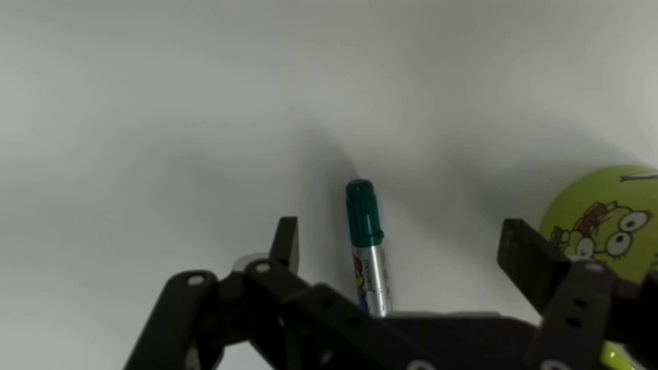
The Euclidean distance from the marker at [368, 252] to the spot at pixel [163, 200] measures 0.116m.
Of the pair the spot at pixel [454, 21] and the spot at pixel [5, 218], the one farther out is the spot at pixel [5, 218].
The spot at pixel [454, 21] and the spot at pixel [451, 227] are 0.106m apart.
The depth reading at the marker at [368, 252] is 0.197m.
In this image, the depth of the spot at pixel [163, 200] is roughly 0.209m.
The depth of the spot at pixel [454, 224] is 0.207m.
